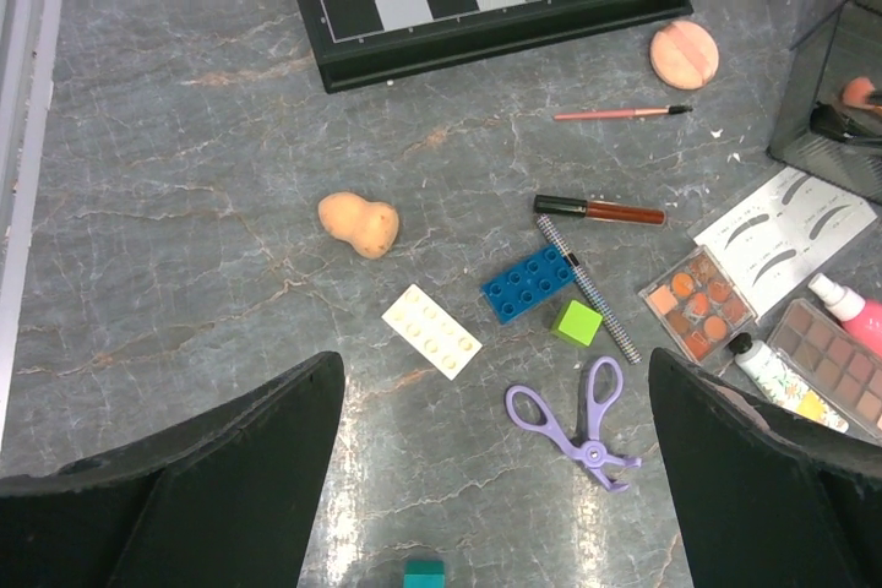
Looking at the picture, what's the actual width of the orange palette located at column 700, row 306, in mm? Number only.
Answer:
64
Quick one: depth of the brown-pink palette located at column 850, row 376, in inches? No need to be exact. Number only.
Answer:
16
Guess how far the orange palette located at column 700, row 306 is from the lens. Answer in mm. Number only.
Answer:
402
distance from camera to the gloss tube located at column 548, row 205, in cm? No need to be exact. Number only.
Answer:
39
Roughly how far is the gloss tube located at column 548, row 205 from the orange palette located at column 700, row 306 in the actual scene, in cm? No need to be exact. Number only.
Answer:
14
